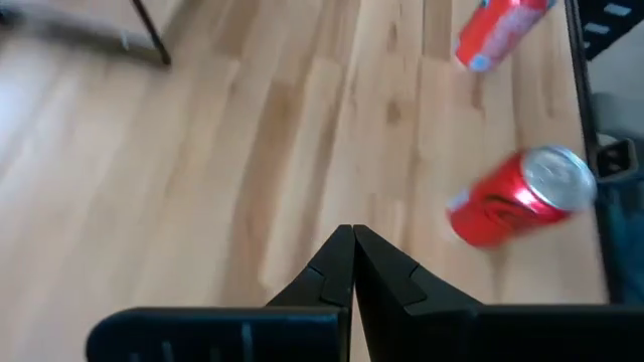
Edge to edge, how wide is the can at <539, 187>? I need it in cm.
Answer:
5.9
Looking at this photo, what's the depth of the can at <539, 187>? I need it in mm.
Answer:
241
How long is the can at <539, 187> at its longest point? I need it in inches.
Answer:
5.0
